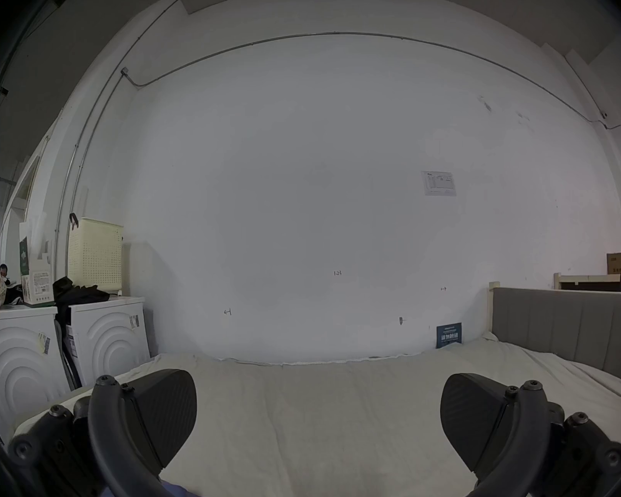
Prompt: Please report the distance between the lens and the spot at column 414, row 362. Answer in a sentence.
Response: The spot at column 414, row 362 sits 86.6 cm from the camera.

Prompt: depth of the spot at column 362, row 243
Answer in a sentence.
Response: The range from the camera to the spot at column 362, row 243 is 116.9 cm.

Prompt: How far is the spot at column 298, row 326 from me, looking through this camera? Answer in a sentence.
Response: Looking through the camera, the spot at column 298, row 326 is about 113.9 cm away.

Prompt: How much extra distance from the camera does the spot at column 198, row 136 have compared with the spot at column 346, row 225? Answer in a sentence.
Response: Relative to the spot at column 346, row 225, the spot at column 198, row 136 is further back by 18.3 cm.

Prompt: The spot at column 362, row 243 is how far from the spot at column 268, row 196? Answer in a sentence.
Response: The vector from the spot at column 268, row 196 to the spot at column 362, row 243 has a length of 60.2 cm.

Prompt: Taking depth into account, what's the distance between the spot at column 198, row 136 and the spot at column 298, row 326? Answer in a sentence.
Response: The real-world distance between the spot at column 198, row 136 and the spot at column 298, row 326 is approximately 150.0 cm.

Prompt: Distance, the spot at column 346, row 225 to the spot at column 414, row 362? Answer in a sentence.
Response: The 3D distance between the spot at column 346, row 225 and the spot at column 414, row 362 comes to 79.9 cm.

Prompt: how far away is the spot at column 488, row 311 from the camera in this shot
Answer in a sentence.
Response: The estimated depth of the spot at column 488, row 311 from the camera is 99.3 cm.

